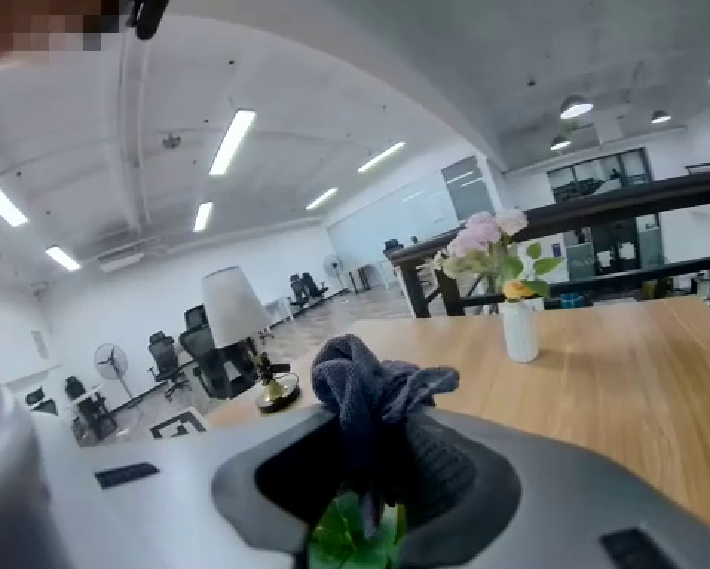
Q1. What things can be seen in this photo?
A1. There is a dark cloth held by the gripper, a wooden table, a vase of flowers, a lamp, green leaves, office chairs, standing fans and ceiling lights.

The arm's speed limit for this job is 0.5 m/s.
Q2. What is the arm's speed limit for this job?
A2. The arm's speed limit is 0.5 m/s.

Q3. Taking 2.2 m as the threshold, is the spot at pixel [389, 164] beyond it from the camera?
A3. yes

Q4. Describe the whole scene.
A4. A gripper holds a dark, crumpled cloth near a wooden table, with some green leaves visible below it. A white vase of flowers and a lamp stand behind it. Beyond them is a large, bright office with black chairs, standing fans and long ceiling lights.

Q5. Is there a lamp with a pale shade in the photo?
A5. Yes, there is.

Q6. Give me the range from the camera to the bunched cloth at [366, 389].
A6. 0.09 m

